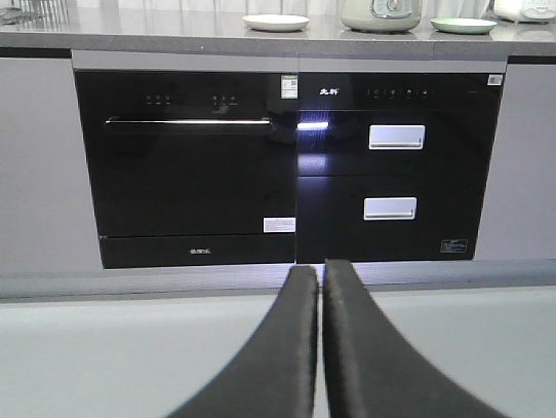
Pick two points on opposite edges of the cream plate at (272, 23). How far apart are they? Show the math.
Real size ≈ 17.7 cm
Edges: (245, 23), (307, 23)
Size in pixels = 307 − 245 = 62 px
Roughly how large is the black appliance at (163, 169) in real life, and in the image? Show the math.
Real size ≈ 58.2 cm
Edges: (89, 169), (295, 169)
Size in pixels = 295 − 89 = 206 px
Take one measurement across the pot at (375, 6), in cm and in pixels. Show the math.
Real size ≈ 22.6 cm
Edges: (342, 6), (420, 7)
Size in pixels = √((420 − 342)² + (7 − 6)²) = 78 px
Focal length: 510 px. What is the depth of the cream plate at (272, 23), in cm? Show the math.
Distance = focal length × real size ÷ size in pixels = 510 × 17.7 ÷ 62 = 145.6 cm
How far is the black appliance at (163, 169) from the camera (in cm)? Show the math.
Distance = focal length × real size ÷ size in pixels = 510 × 58.2 ÷ 206 = 144.1 cm
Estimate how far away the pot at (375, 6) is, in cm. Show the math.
Distance = focal length × real size ÷ size in pixels = 510 × 22.6 ÷ 78 = 147.8 cm
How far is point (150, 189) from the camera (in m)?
1.482
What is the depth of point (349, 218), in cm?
159.7
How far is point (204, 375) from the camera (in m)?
1.324
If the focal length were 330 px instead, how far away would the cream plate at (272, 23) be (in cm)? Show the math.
Distance = focal length × real size ÷ size in pixels = 330 × 17.7 ÷ 62 = 94.2 cm
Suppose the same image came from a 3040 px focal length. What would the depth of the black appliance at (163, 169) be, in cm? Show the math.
Distance = focal length × real size ÷ size in pixels = 3040 × 58.2 ÷ 206 = 858.9 cm
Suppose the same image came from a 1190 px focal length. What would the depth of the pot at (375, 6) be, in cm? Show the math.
Distance = focal length × real size ÷ size in pixels = 1190 × 22.6 ÷ 78 = 344.8 cm
